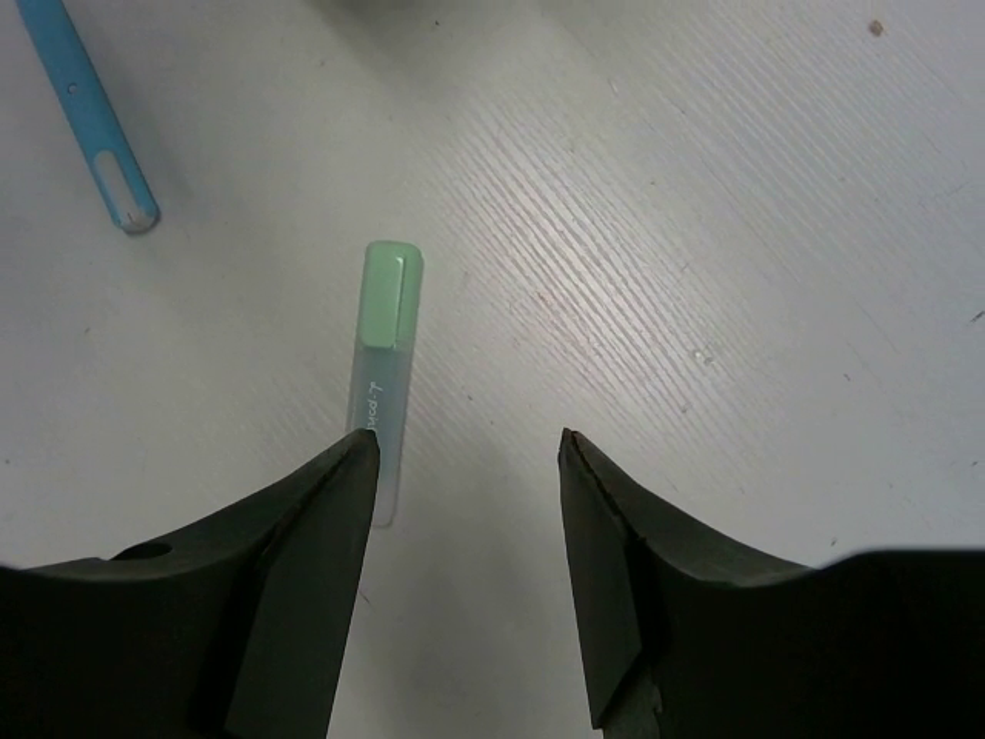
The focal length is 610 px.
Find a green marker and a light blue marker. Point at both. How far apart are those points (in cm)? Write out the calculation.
Green marker: pixel (394, 265), depth ≈ 24.6 cm
Light blue marker: pixel (114, 168), depth ≈ 25.8 cm
Gap across the image ≈ 13.1 cm
Depth gap = 25.8 − 24.6 = 1.2 cm
Distance = √(gap across the image² + depth gap²) = √(13.1² + 1.2²) = 13.2 cm
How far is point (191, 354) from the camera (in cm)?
26.5
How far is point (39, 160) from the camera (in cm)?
27.1
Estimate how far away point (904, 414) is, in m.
0.246
